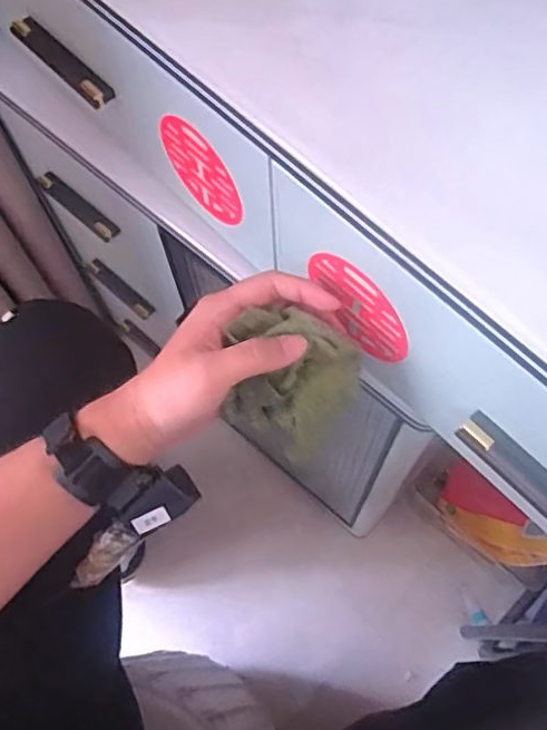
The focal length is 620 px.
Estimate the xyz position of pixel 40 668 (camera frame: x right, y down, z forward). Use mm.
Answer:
(-171, 223, 460)

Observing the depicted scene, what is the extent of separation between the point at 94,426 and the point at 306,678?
2.184 ft

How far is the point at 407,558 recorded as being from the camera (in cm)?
94.4

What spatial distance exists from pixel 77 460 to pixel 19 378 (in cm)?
14.0

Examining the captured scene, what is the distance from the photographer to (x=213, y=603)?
0.95m

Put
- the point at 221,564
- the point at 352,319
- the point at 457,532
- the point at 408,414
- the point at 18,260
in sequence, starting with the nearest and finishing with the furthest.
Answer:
the point at 352,319, the point at 408,414, the point at 18,260, the point at 457,532, the point at 221,564

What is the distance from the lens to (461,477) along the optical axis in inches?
39.36

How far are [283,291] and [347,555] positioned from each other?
0.66m

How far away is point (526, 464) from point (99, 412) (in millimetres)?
262

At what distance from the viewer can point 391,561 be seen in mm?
944

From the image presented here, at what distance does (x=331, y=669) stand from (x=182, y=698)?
1.339 ft

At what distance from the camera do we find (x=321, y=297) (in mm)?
394

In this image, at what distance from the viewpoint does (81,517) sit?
41.9cm

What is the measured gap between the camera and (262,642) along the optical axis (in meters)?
0.92

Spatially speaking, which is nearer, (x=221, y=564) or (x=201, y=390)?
(x=201, y=390)

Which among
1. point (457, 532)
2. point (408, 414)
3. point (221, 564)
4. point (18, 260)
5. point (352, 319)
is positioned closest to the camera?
point (352, 319)

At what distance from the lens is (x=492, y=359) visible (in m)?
0.55

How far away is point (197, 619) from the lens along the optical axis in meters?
0.94

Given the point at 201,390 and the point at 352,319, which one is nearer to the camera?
the point at 201,390

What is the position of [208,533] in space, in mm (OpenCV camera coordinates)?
(-101, 264, 980)

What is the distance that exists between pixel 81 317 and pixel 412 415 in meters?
0.29

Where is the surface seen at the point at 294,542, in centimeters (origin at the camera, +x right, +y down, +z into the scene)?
(3.3, 27.6, 96.9)

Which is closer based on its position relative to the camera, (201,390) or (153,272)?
(201,390)
